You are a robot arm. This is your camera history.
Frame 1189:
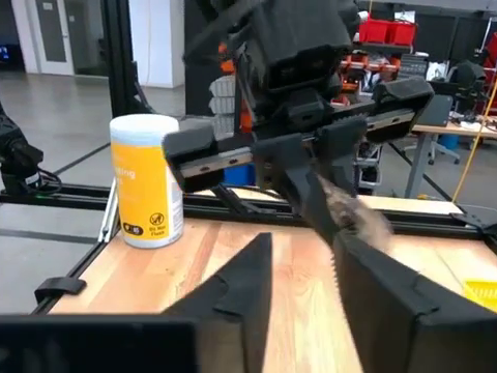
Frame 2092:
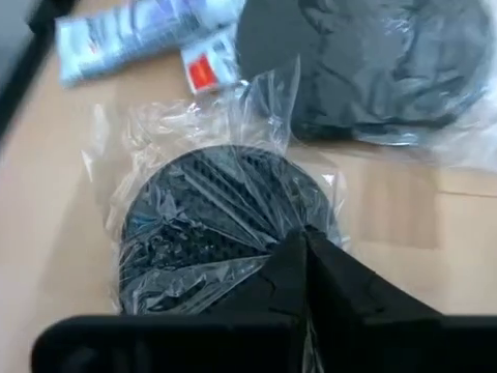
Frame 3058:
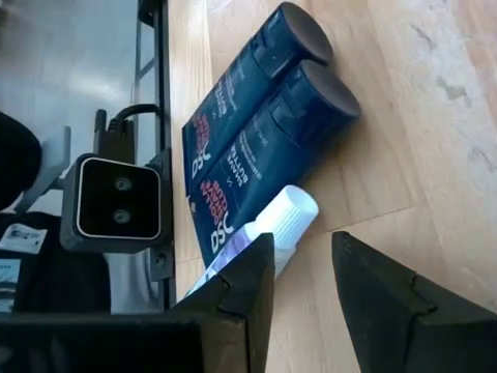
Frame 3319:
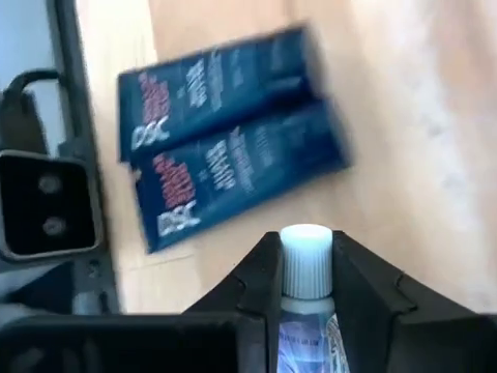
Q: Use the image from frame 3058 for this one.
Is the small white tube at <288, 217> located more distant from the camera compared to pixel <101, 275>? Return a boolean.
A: false
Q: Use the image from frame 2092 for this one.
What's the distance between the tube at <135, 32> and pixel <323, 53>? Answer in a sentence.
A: The distance from the tube at <135, 32> to pixel <323, 53> is 0.082 meters.
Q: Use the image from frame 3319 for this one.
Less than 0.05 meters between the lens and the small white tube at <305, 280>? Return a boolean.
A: false
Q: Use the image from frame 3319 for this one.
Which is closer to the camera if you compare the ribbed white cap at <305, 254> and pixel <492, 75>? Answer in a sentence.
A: Measured from the camera, the closer of the ribbed white cap at <305, 254> and pixel <492, 75> is the ribbed white cap at <305, 254>.
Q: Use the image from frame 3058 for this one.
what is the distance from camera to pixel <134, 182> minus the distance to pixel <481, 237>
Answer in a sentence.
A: The depth of pixel <134, 182> exceeds that of pixel <481, 237> by 0.101 meters.
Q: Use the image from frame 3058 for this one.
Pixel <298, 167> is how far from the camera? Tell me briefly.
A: The camera depth at pixel <298, 167> is 0.119 meters.
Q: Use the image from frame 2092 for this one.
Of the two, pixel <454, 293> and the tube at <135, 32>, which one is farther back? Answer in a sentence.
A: Looking at pixel <454, 293> and the tube at <135, 32>, the one further back is the tube at <135, 32>.
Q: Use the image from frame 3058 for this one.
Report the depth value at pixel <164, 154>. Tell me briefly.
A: Looking through the camera, pixel <164, 154> is about 0.218 meters away.
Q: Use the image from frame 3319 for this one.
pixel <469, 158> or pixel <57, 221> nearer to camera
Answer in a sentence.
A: Of pixel <469, 158> and pixel <57, 221>, the camera is closer to pixel <469, 158>.
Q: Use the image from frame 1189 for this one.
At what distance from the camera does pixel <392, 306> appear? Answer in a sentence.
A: Relative to the camera, pixel <392, 306> sits at a depth of 0.064 meters.
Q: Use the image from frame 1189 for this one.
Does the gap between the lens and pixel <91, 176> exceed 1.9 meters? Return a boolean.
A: true
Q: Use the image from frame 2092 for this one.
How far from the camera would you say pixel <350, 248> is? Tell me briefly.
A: The depth of pixel <350, 248> is 0.107 meters.
